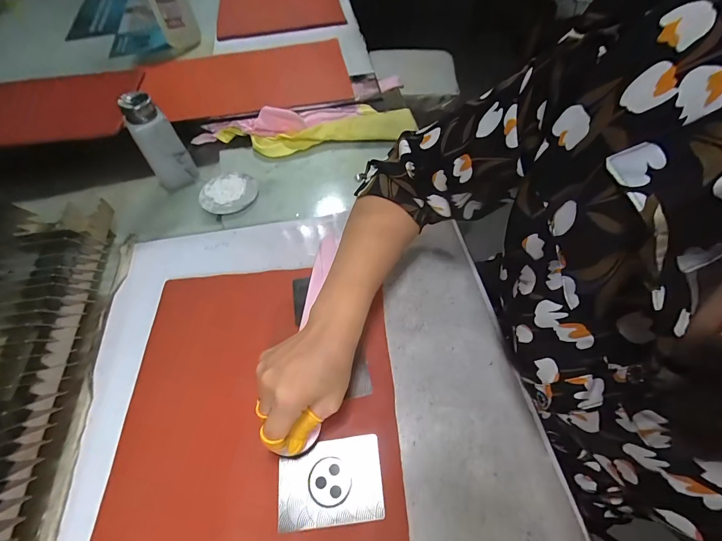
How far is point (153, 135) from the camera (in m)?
0.462
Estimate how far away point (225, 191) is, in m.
0.508
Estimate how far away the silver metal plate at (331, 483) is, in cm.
30.2
